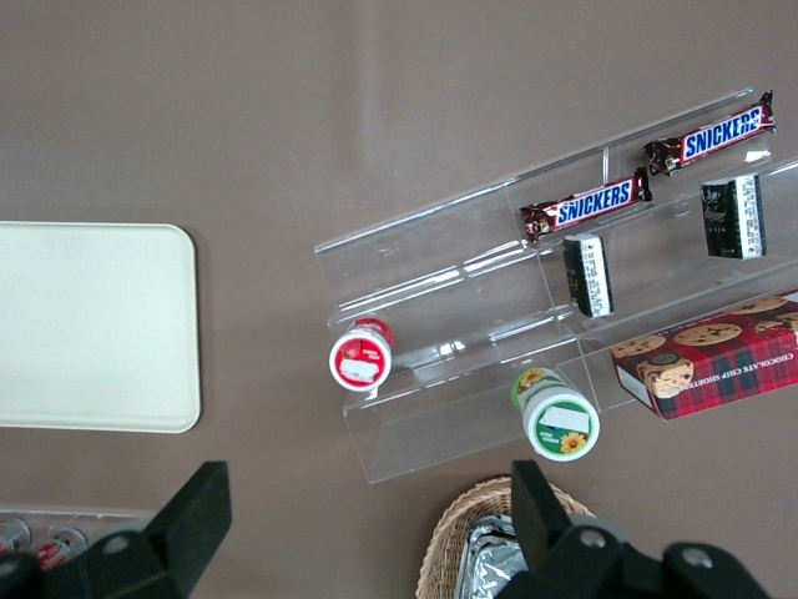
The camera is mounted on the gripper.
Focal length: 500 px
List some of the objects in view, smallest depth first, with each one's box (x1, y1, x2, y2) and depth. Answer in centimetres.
chocolate bar: [562, 233, 613, 318], 42.7 cm
chocolate bar: [520, 167, 652, 242], 48.3 cm
clear plastic organizer: [315, 90, 798, 482], 56.4 cm
wicker basket: [416, 477, 594, 599], 57.4 cm

